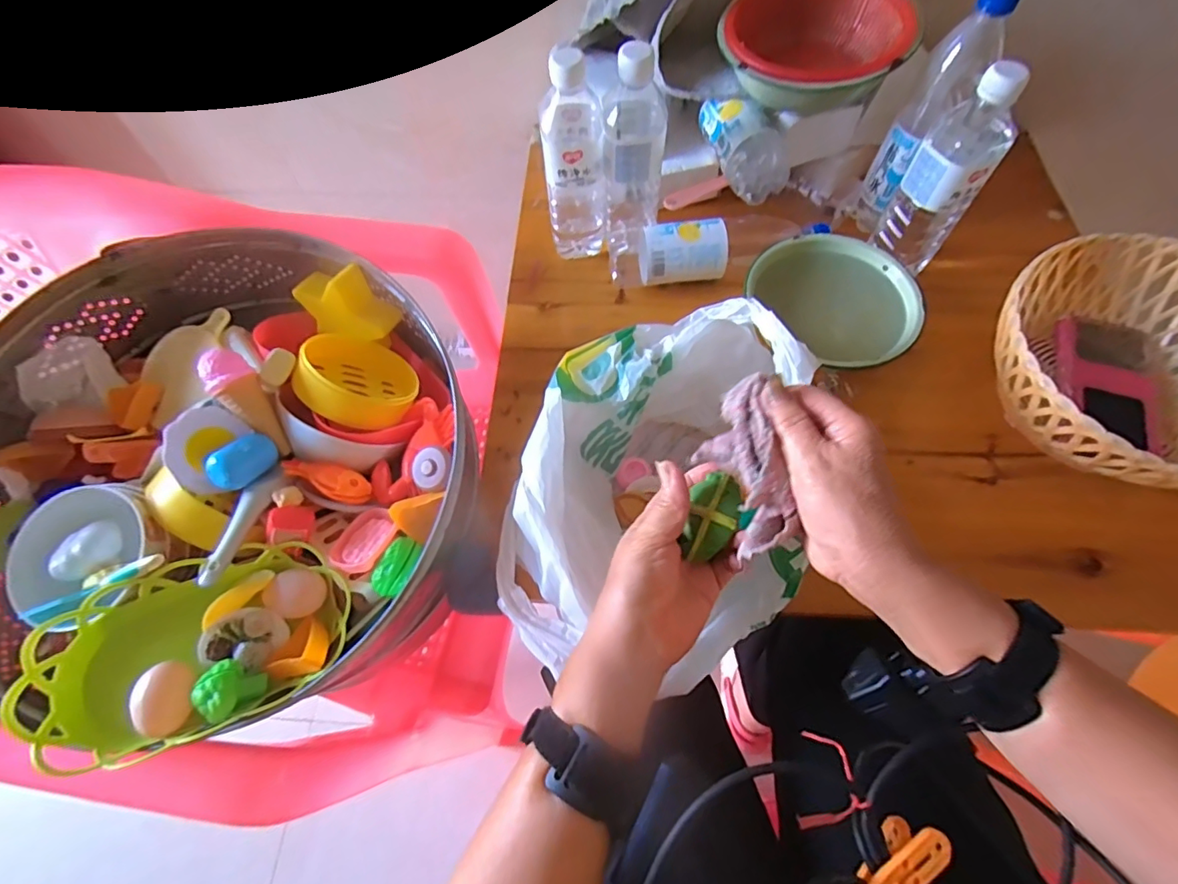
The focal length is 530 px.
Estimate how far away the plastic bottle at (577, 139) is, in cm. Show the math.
Edges: (562, 44), (585, 257)
Real span ≈ 22.6 cm
Span in pixels = √((585 − 562)² + (257 − 44)²) = 214 px
Depth = focal length × real span / span in pixels = 530 × 22.6 / 214 = 56.0 cm
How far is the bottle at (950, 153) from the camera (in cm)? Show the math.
Edges: (1024, 63), (890, 253)
Real span ≈ 22.9 cm
Span in pixels = √((1024 − 890)² + (253 − 63)²) = 232 px
Depth = focal length × real span / span in pixels = 530 × 22.9 / 232 = 52.3 cm
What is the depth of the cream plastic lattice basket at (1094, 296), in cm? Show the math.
Edges: (1086, 234), (1086, 472)
Real span ≈ 22.0 cm
Span in pixels = 472 − 234 = 238 px
Depth = focal length × real span / span in pixels = 530 × 22.0 / 238 = 49.0 cm
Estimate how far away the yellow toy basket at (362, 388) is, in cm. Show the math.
Edges: (295, 363), (416, 398)
Real span ≈ 11.2 cm
Span in pixels = √((416 − 295)² + (398 − 363)²) = 126 px
Depth = focal length × real span / span in pixels = 530 × 11.2 / 126 = 47.1 cm
